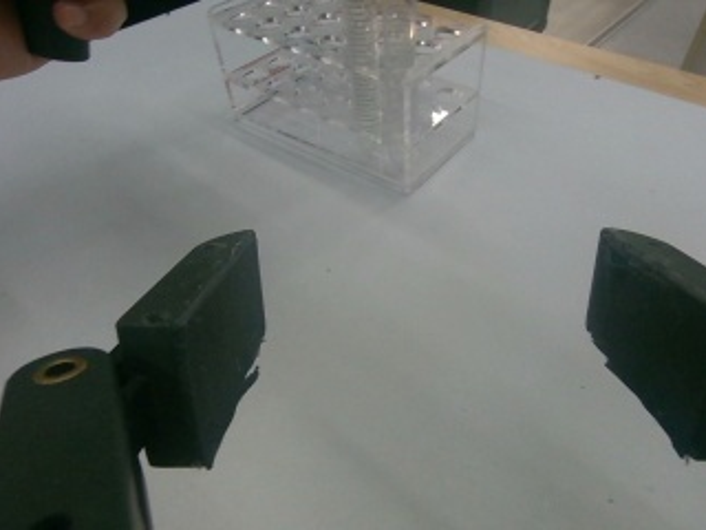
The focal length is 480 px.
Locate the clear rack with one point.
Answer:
(349,89)

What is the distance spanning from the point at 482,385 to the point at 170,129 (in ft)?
0.91

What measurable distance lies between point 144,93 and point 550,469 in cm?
38.2

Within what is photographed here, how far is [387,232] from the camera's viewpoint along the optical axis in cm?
26.3

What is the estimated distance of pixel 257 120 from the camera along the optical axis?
0.35 m

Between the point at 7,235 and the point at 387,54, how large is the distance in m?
0.23

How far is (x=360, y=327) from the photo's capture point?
0.22 meters

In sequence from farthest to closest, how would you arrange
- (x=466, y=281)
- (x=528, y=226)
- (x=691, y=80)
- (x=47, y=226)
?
1. (x=691, y=80)
2. (x=47, y=226)
3. (x=528, y=226)
4. (x=466, y=281)

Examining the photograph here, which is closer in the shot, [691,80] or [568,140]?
[568,140]

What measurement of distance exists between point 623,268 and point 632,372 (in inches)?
0.77

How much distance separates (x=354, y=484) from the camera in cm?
17.5

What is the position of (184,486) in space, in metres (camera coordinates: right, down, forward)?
(-0.061, 0.081, 0.180)

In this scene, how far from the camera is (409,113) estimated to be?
0.25 metres

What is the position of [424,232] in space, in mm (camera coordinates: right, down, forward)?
(40, -18, 261)

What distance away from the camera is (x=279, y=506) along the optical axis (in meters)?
0.17

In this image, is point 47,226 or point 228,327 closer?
point 228,327

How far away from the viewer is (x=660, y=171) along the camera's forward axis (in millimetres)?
284

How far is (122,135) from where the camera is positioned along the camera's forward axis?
347 millimetres
